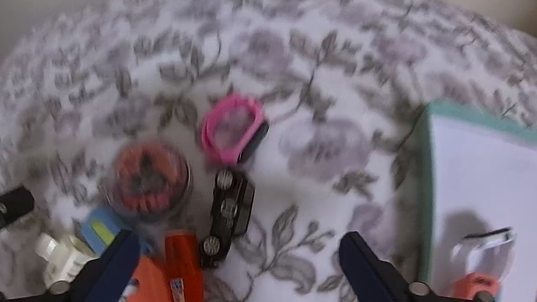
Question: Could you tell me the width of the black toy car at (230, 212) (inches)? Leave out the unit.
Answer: 1.0

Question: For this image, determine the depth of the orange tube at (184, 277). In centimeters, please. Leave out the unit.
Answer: 16.5

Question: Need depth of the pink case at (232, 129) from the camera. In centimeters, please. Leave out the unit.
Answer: 23.2

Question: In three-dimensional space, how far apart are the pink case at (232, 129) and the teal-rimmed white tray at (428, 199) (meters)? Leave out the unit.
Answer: 0.168

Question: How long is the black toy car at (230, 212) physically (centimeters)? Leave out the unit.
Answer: 6.6

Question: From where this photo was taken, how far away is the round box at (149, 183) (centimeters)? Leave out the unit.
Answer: 19.5

